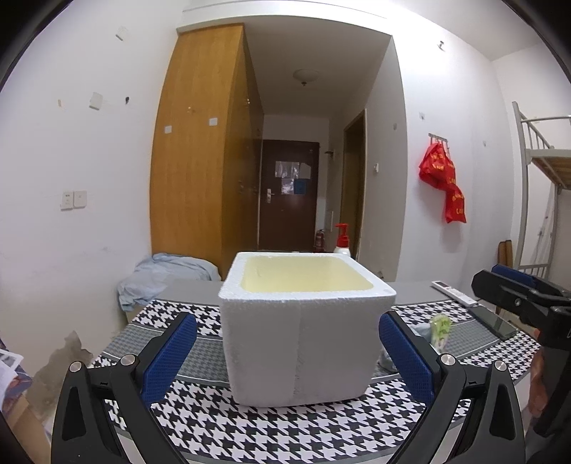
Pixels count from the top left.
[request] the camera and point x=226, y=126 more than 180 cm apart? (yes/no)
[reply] no
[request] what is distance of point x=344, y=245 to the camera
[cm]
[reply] 48.5 cm
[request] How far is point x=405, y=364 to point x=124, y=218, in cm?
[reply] 150.4 cm
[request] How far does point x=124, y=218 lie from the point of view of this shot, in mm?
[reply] 1096 mm
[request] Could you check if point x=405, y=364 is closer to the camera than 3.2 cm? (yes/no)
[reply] no
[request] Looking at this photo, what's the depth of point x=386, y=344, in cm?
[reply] 9.7 cm
